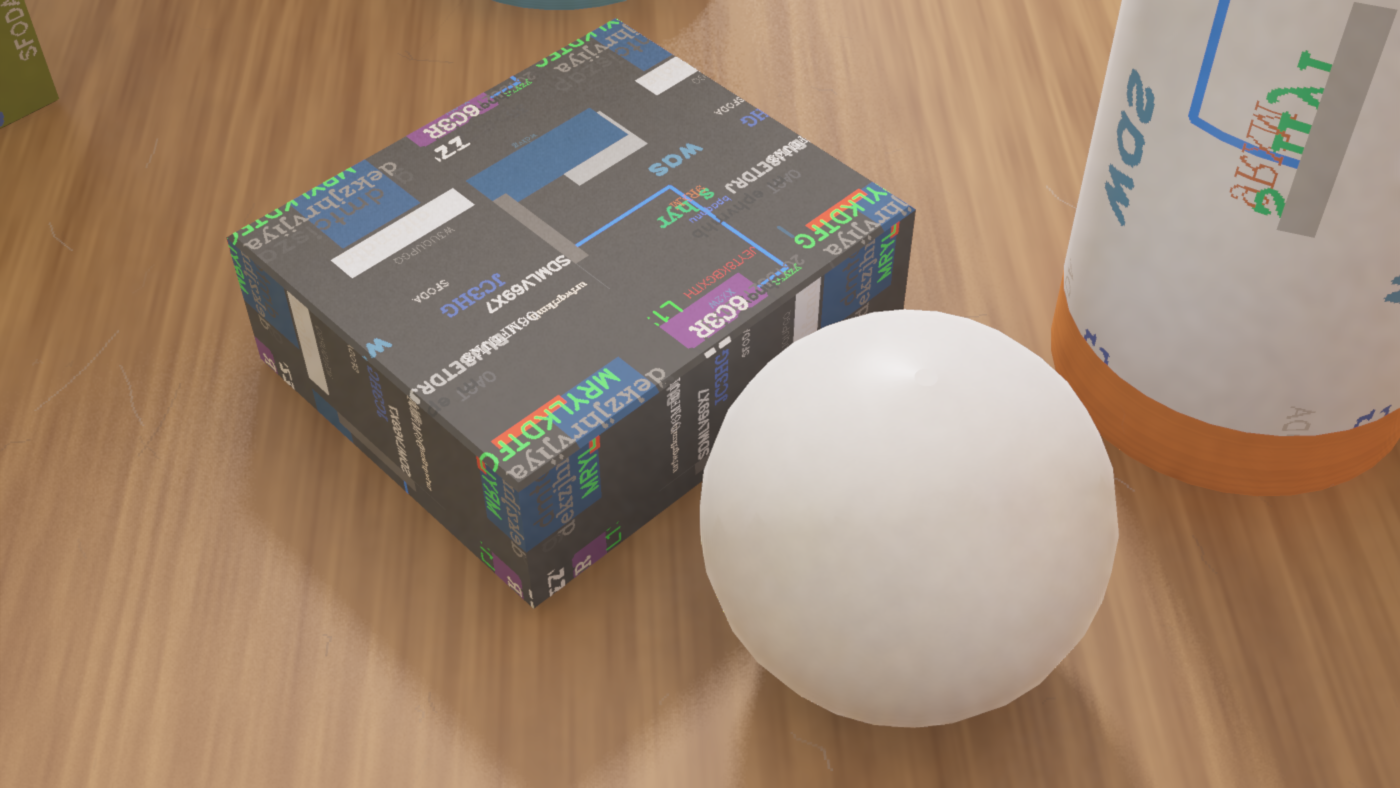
distance camera the ball near x=909, y=518
Answer: About 20.5 centimeters.
What's the depth of the box near x=564, y=294 in this frame?
Answer: About 26.1 centimeters.
Of the spot at pixel x=812, y=258 and the spot at pixel x=771, y=365, which sits deeper in the scene?
Answer: The spot at pixel x=812, y=258.
Is the distance from the camera to the spot at pixel x=1379, y=5 smaller than the distance from the camera to the spot at pixel x=1215, y=784?
Answer: Yes.
What's the z-distance of the spot at pixel x=1273, y=344 from the camera?
Answer: About 24.7 centimeters.
The spot at pixel x=1281, y=699 closer than 60 centimeters to the lens?
Answer: Yes.
